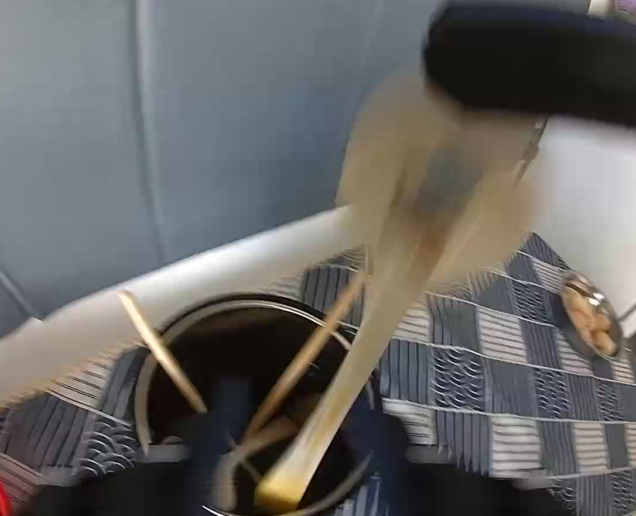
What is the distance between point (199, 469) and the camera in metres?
0.068

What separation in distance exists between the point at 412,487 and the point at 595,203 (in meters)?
0.863

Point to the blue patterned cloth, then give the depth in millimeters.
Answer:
(501, 372), 368 millimeters

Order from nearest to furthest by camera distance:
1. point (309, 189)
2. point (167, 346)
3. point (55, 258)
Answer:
point (167, 346) < point (55, 258) < point (309, 189)

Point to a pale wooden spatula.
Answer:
[354, 384]

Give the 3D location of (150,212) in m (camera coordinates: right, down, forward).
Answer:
(-0.143, -0.042, 0.286)

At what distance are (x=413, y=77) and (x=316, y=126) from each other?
0.437 ft

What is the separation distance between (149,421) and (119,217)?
206 mm

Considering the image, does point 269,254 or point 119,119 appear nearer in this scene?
point 119,119

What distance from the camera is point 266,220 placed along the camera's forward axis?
397 millimetres

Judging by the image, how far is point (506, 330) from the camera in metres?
0.415

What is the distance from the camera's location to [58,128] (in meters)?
0.181

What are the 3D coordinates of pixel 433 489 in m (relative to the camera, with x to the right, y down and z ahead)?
(0.025, 0.048, 0.062)

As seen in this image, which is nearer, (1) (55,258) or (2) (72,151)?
(2) (72,151)

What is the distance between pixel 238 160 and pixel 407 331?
9.66 inches

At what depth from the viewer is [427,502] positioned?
0.058 m

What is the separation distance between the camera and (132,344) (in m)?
0.290

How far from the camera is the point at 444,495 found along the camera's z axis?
0.195 feet

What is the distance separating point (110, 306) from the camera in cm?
31.0
